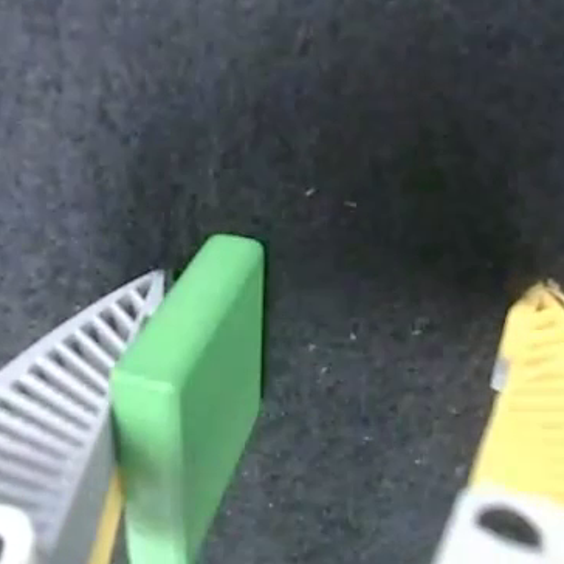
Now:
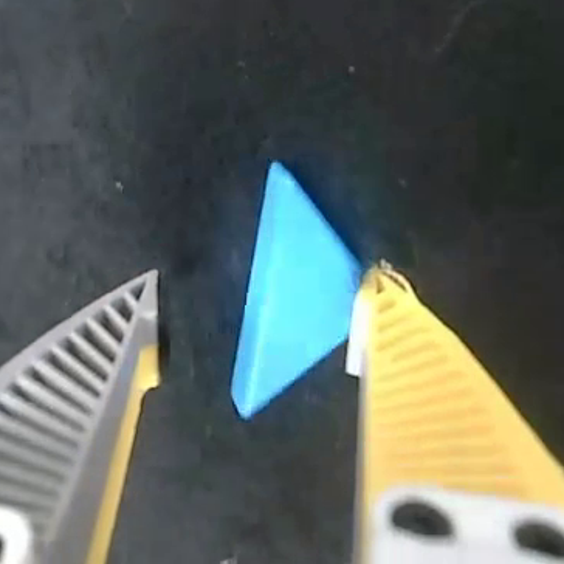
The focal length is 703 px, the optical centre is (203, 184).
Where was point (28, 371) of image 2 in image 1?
on the gripper
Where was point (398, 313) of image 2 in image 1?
moved
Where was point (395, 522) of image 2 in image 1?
on the gripper
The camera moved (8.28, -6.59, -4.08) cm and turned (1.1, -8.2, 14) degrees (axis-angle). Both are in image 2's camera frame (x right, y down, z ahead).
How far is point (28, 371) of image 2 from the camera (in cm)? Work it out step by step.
In image 1: it moves with the camera, so can't triangulate
Depth by eye ≈ 9.8 cm
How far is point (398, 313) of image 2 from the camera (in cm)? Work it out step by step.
In image 1: it moved, so can't triangulate
Depth by eye ≈ 11.0 cm
